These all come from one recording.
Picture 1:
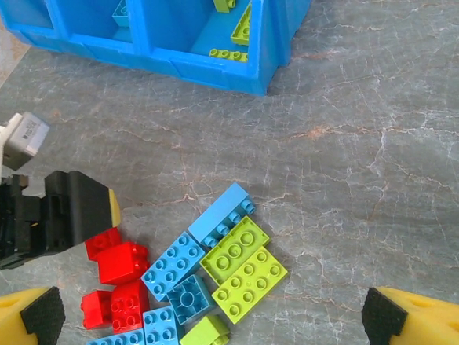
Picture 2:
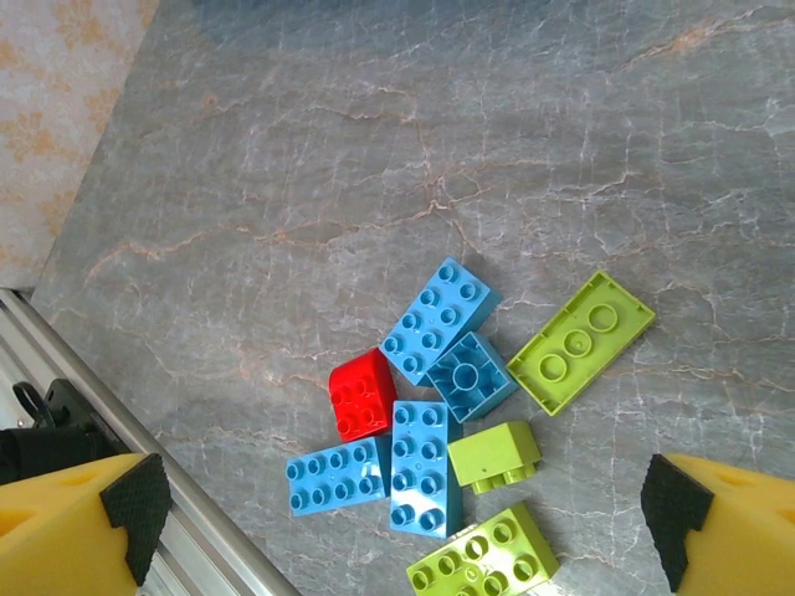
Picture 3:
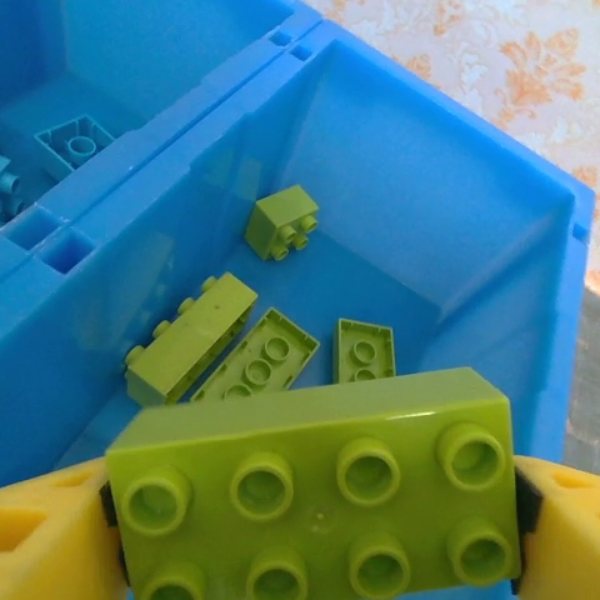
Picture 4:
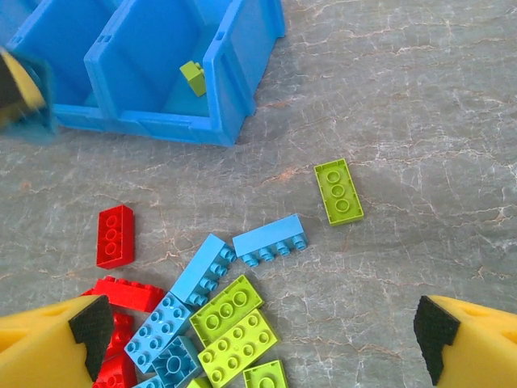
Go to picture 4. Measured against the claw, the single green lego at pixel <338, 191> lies right.
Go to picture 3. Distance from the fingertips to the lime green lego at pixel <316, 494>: 2.0 centimeters.
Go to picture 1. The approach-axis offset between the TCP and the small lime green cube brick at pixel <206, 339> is 10.0 centimeters.
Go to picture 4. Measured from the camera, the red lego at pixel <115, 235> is 33.9 centimeters away.
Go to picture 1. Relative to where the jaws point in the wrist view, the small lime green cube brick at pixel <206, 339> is 14.8 centimeters down.
